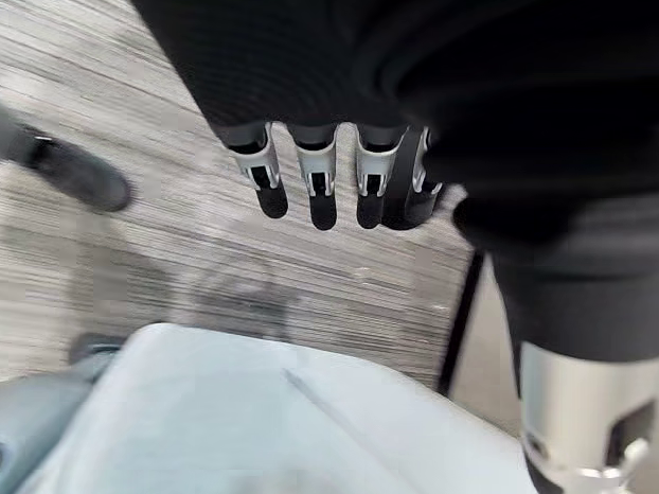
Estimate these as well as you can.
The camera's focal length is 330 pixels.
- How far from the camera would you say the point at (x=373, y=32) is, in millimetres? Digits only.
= 56
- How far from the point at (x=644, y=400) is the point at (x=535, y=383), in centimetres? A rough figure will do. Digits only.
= 2
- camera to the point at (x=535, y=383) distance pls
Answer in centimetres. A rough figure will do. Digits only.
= 7
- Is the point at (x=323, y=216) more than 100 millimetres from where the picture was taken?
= yes
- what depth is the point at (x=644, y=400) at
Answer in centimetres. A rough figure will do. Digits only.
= 6
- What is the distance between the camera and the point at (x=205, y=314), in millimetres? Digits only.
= 639
